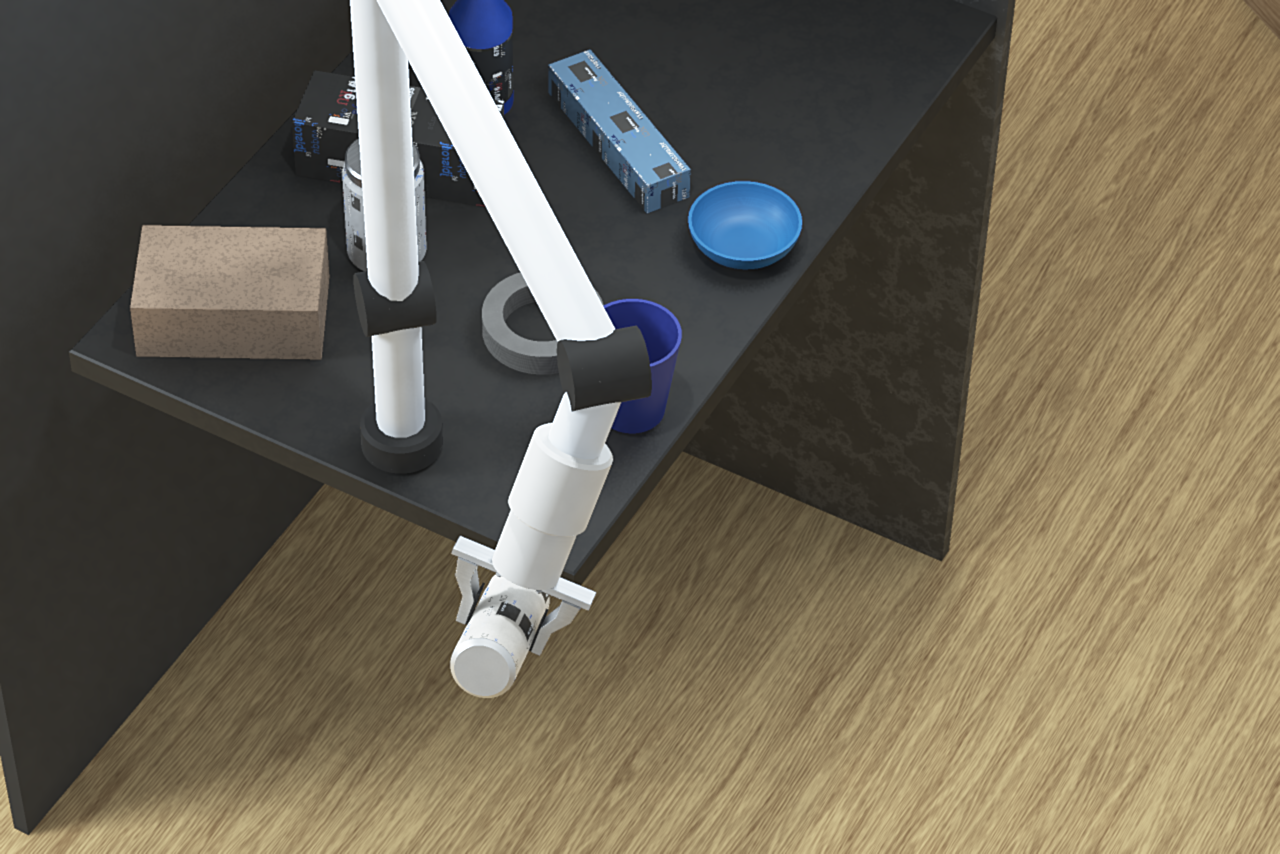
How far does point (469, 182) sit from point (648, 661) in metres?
0.914

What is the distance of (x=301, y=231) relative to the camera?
131.77 inches

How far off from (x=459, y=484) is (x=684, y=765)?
3.108ft

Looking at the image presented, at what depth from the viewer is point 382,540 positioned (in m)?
4.306

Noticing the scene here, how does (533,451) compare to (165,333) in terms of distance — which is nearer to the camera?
(533,451)

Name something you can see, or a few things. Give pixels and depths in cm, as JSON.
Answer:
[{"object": "bowl", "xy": [745, 224], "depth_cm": 345.1}]

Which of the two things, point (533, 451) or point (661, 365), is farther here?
point (661, 365)

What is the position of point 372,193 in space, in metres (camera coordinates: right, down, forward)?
(-0.225, -0.196, 3.001)

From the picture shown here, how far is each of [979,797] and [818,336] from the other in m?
0.561

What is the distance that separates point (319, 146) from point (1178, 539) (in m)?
1.359

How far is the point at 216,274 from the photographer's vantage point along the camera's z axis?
10.849 ft

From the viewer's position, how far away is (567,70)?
3.546 metres

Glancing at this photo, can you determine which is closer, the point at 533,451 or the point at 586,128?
the point at 533,451

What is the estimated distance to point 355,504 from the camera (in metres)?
4.344

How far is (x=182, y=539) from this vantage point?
4068 millimetres

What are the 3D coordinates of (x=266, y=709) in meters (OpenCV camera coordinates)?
(-0.432, 0.326, 4.129)

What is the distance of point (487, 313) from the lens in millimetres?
3336

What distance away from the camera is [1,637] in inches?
148.21
